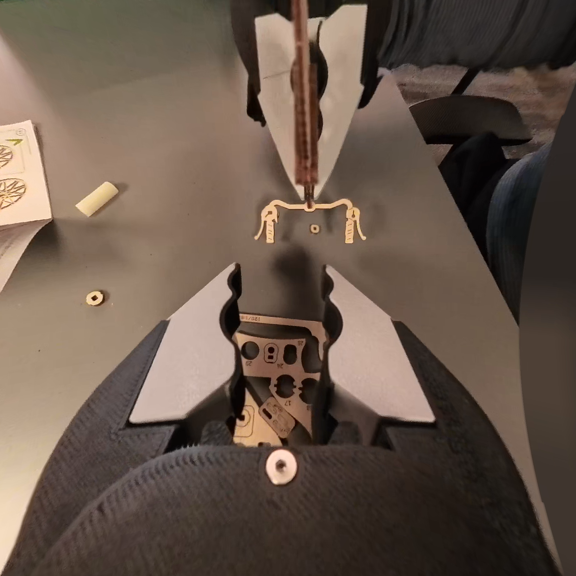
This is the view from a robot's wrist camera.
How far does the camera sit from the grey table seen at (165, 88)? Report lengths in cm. 23.2 centimetres from the camera.
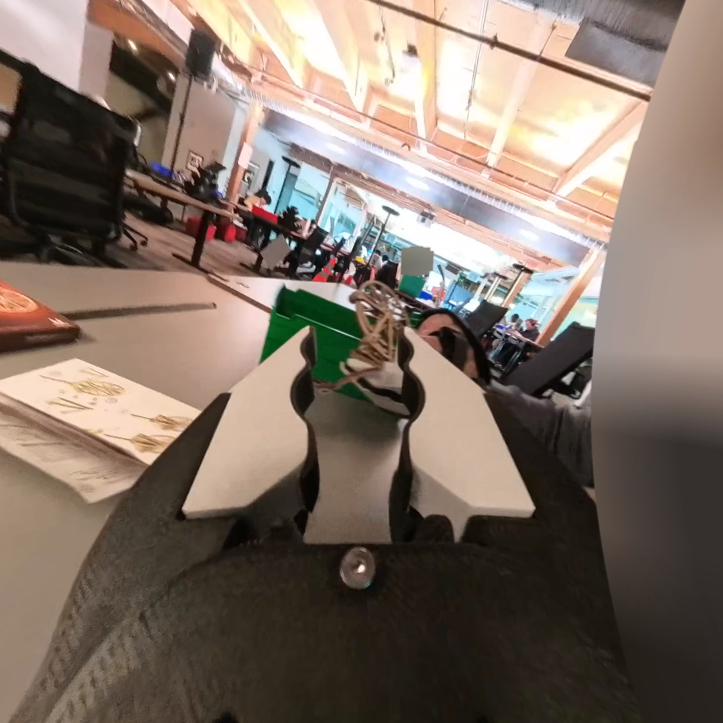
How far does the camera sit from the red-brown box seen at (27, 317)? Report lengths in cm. 31.0 centimetres from the camera.
